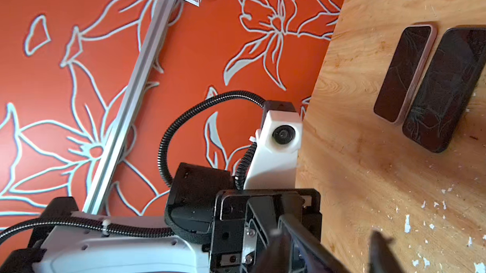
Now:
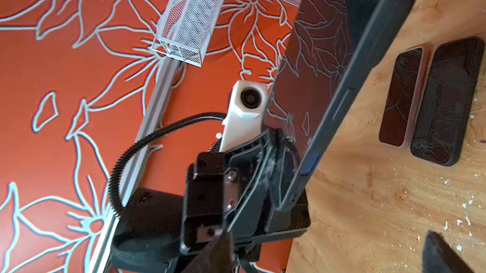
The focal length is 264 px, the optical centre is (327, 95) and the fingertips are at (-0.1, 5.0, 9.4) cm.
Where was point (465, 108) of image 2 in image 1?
[462, 100]
